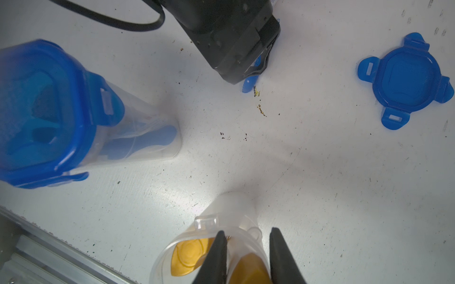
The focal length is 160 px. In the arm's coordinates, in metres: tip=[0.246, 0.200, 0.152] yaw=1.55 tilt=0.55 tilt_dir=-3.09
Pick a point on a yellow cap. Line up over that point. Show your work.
Yellow cap: at (246, 268)
Where the gripper would land: (241, 239)
Gap right in the image ≈ 0.003 m
Gap up in the image ≈ -0.003 m
Image right, in the arm's axes = (cos(yaw), sin(yaw)) = (cos(1.55), sin(1.55)) = (0.021, 1.000)
Image up, in the arm's axes = (-sin(yaw), cos(yaw)) = (-1.000, 0.021)
Move = gap right × image right + gap up × image up = 0.003 × (0.021, 1.000) + (-0.003) × (-1.000, 0.021) = (0.003, 0.003) m
Target = tip + move = (0.246, 0.200) + (0.003, 0.003) = (0.249, 0.203) m
Length of the move = √(0.003² + 0.003²) = 0.004 m
Lined up to begin with (within 0.02 m)? 0.004 < 0.02, so yes
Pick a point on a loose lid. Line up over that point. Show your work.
Loose lid: at (406, 78)
Where the gripper would land: (241, 239)
Gap right in the image ≈ 0.222 m
Gap up in the image ≈ 0.157 m
Image right, in the arm's axes = (cos(yaw), sin(yaw)) = (cos(1.55), sin(1.55)) = (0.021, 1.000)
Image up, in the arm's axes = (-sin(yaw), cos(yaw)) = (-1.000, 0.021)
Move = gap right × image right + gap up × image up = 0.222 × (0.021, 1.000) + 0.157 × (-1.000, 0.021) = (-0.152, 0.225) m
Target = tip + move = (0.246, 0.200) + (-0.152, 0.225) = (0.094, 0.425) m
Length of the move = √((-0.152)² + 0.225²) = 0.272 m
Lined up to begin with (within 0.02 m)? 0.272 ≥ 0.02, so no
